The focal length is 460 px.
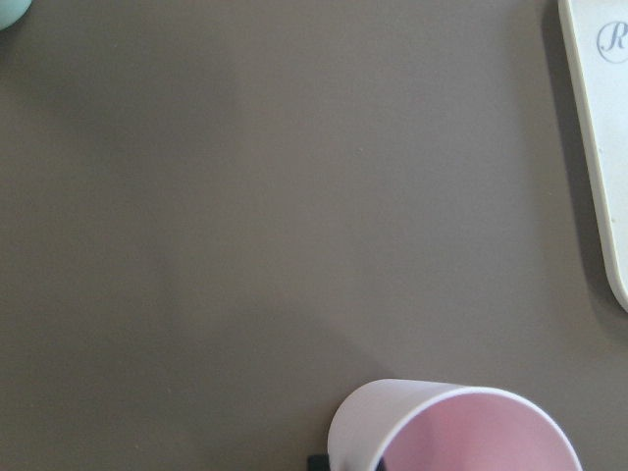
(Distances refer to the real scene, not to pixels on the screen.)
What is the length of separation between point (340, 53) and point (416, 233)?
3.98 inches

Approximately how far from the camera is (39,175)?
198 mm

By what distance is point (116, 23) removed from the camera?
8.41 inches

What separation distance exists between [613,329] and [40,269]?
28.9cm

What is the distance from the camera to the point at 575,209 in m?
0.256

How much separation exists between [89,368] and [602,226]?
10.66 inches

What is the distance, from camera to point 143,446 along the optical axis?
0.631ft

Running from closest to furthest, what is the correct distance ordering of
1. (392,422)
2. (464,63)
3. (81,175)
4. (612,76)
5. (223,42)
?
(392,422) < (81,175) < (223,42) < (464,63) < (612,76)

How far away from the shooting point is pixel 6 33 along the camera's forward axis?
20.2cm

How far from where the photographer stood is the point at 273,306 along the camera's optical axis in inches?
8.34

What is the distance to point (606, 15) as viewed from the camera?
0.916 feet

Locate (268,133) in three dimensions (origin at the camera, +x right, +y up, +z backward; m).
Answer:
(-0.022, 0.051, -0.223)

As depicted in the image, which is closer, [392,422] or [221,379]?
[392,422]

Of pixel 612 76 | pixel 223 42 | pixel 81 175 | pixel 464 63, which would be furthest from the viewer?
pixel 612 76

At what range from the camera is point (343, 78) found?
0.773ft

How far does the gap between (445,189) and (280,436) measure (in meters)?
0.146

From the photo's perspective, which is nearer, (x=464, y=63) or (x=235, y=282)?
(x=235, y=282)

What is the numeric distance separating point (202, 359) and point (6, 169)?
0.118 metres

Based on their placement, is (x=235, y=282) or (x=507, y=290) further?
(x=507, y=290)

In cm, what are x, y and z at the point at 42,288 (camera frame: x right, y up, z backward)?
(-11.4, -2.1, -19.2)

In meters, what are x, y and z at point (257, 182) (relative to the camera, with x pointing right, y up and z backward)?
(-0.027, 0.027, -0.218)

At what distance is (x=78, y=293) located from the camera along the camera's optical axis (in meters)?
0.195

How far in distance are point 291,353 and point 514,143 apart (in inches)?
6.55
